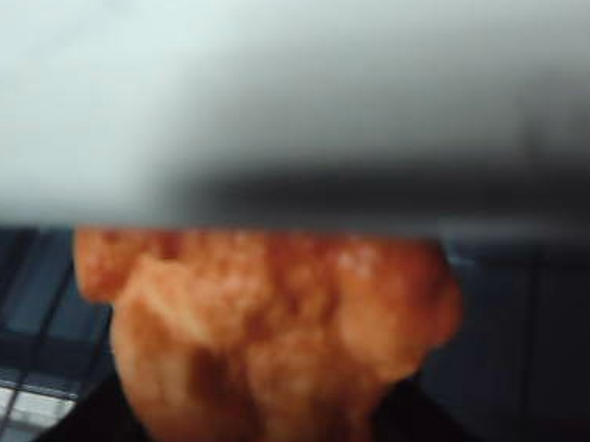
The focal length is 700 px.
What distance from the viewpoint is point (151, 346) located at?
0.261 ft

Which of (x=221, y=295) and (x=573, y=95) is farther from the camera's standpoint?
(x=221, y=295)

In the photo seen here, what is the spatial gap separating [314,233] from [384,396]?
2.4cm

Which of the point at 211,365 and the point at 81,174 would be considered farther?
the point at 211,365

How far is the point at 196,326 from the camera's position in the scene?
78 millimetres

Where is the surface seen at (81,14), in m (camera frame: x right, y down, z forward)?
(-0.019, -0.018, 0.059)

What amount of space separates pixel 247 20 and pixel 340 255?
3.5 centimetres

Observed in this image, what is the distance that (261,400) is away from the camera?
7.9 centimetres

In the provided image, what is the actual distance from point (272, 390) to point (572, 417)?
0.160 metres

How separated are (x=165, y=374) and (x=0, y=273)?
256 millimetres

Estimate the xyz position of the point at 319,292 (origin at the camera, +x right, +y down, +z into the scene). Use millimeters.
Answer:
(3, 8, 79)

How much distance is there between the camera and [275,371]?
79 millimetres

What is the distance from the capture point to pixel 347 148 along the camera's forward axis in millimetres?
50

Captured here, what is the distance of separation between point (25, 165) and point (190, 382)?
0.032 meters

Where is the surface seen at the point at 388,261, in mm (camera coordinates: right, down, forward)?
(10, 4, 79)

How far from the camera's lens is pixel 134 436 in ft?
0.284

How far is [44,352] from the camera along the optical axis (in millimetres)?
272

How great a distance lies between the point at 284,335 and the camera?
0.079 meters

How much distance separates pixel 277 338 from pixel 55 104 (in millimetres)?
36

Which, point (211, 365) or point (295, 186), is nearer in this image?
point (295, 186)

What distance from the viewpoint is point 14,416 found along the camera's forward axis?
258 millimetres
